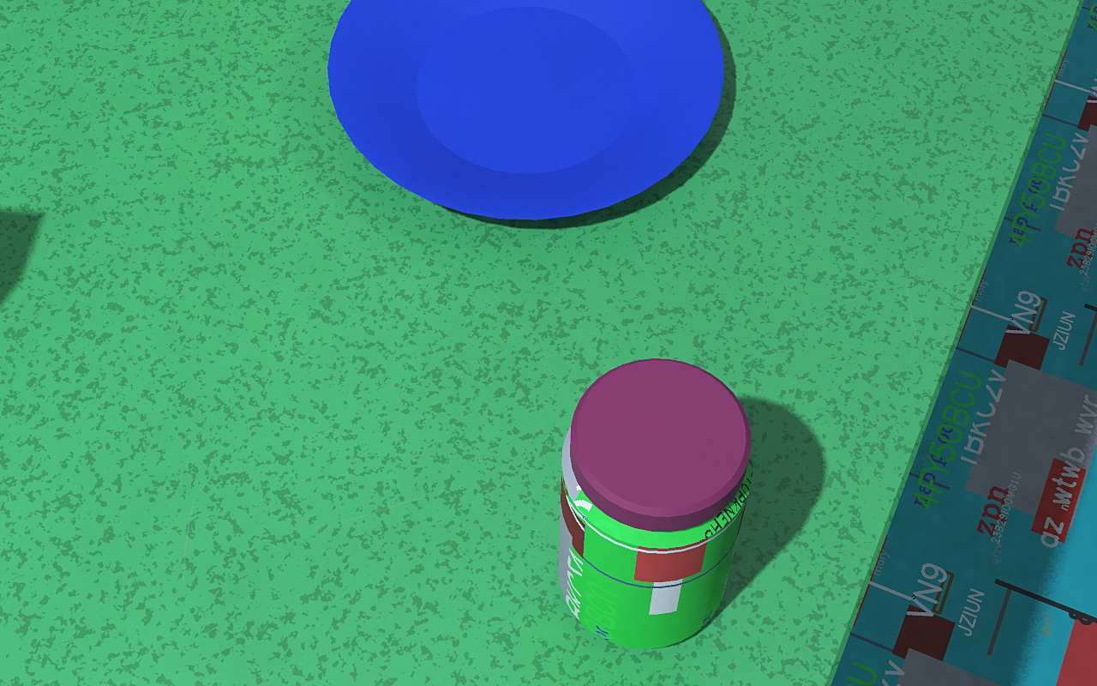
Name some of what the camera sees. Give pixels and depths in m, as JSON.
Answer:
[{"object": "jar", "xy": [651, 501], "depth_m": 0.516}]

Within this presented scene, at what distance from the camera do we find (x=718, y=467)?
1.714ft

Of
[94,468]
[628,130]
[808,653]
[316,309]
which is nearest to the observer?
[808,653]

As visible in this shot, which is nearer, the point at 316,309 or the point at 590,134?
the point at 316,309

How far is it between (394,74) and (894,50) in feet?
0.785

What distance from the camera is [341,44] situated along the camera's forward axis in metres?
0.744

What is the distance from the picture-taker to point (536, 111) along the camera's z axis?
745 mm

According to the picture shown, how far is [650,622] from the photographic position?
581mm

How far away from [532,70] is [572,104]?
0.090ft

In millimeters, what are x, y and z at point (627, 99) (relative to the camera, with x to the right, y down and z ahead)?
(37, -114, 750)

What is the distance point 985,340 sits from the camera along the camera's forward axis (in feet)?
5.331

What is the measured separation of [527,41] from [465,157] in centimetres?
7.6

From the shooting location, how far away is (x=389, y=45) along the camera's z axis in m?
0.757

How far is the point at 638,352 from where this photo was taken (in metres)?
0.680

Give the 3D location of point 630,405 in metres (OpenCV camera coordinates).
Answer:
(0.027, 0.021, 0.535)

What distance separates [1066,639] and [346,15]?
39.08 inches

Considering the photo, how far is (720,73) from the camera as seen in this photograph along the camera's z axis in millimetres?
735

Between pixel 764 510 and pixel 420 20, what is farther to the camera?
pixel 420 20
